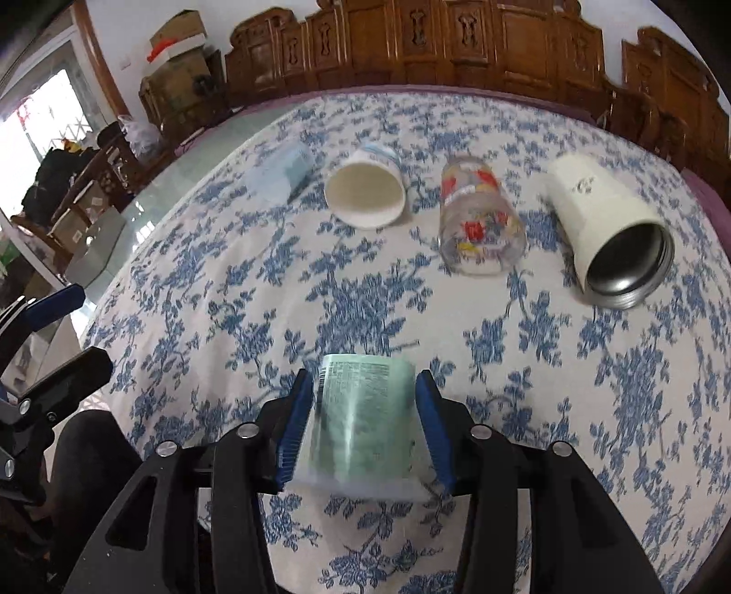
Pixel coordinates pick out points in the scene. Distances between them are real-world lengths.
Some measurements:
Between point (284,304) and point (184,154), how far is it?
Around 0.829 meters, point to point.
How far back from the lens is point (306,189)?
Estimated at 0.323 meters.
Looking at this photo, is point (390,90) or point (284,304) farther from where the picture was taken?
Point (390,90) is more distant.
